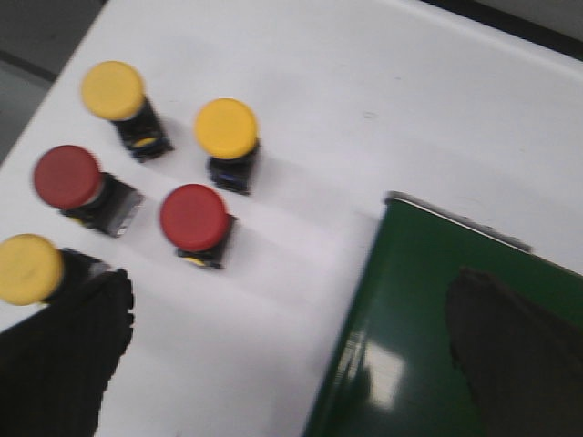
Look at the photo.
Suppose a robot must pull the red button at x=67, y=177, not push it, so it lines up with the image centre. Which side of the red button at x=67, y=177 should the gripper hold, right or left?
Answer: right
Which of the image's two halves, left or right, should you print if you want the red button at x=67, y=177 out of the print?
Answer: right
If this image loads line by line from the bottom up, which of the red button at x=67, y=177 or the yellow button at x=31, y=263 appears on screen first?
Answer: the yellow button
